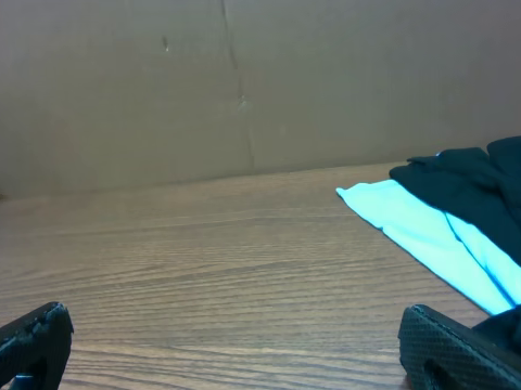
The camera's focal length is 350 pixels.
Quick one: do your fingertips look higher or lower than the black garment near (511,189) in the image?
The fingertips are lower in the image.
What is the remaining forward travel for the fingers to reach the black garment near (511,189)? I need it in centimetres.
Looks like 29.3 centimetres.
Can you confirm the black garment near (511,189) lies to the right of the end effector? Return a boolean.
true
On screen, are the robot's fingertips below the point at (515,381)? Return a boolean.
False.
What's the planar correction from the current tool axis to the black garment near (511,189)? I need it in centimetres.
Move 31.3 centimetres to the right and 8.9 centimetres down.
